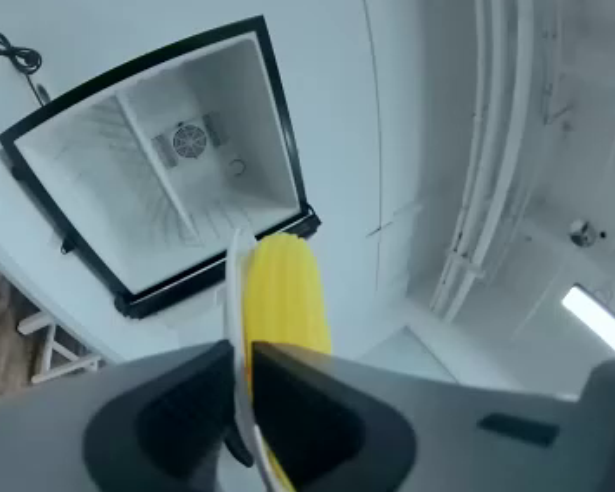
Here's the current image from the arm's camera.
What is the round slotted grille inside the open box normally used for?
Letting air flow through
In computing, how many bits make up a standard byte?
Eight bits
I'm trying to figure out if point (56, 229) or point (465, 312) is closer to the camera. Which?
In the depth comparison of point (56, 229) and point (465, 312), the closer one is point (56, 229).
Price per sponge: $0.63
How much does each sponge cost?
Each sponge costs $0.63.
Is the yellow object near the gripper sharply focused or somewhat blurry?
Somewhat blurry
Measure the straight-line distance from the point near (168, 161) to point (77, 2).
Point (77, 2) lies at a distance from the point near (168, 161) of about 44.4 centimeters.
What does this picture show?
A gripper holds a ridged yellow object near an open, dark-rimmed box on a white surface, with pipes and a bright light overhead.
By how much does the camera's distance to point (305, 78) exceed its distance to point (113, 123)?
The extra depth of point (305, 78) over point (113, 123) is 64.0 centimeters.
